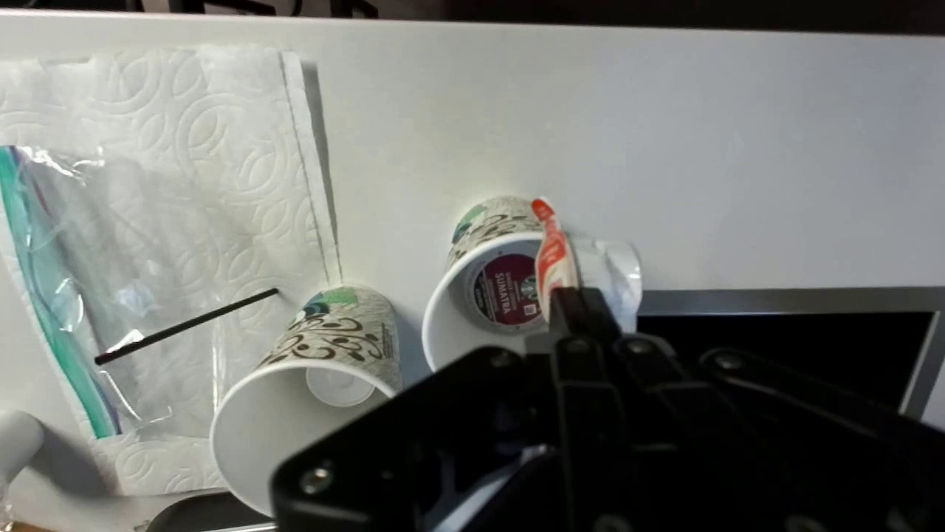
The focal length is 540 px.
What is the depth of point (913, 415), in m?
0.41
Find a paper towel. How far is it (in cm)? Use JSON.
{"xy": [195, 111], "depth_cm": 28.7}
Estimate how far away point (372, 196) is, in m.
0.31
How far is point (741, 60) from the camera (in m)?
0.30
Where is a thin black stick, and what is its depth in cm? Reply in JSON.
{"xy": [152, 338], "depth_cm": 33.4}
